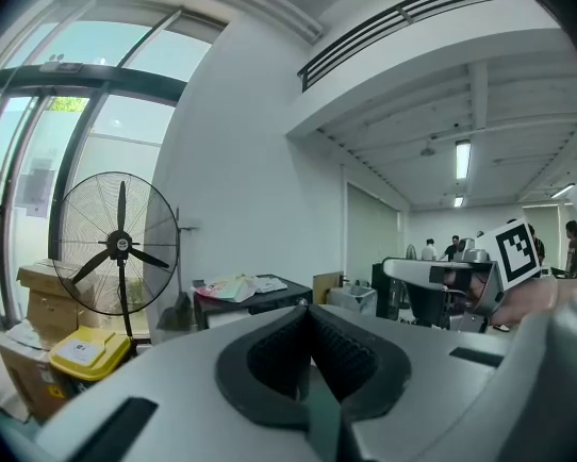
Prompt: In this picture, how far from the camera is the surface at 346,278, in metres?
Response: 2.234 metres

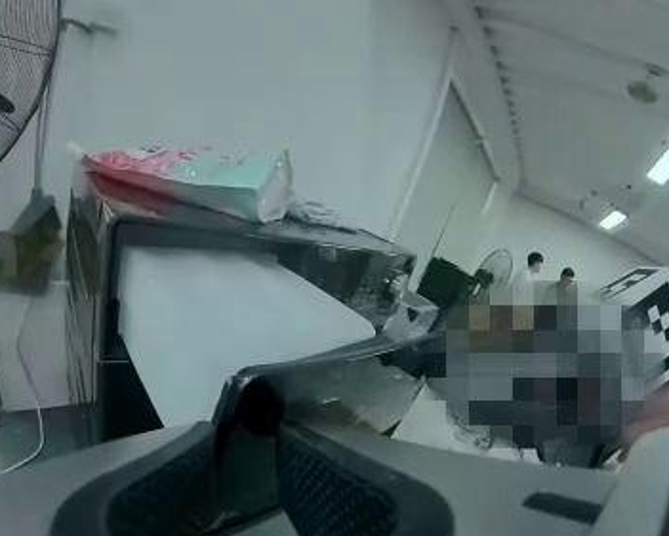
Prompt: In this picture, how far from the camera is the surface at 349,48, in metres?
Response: 1.194 metres

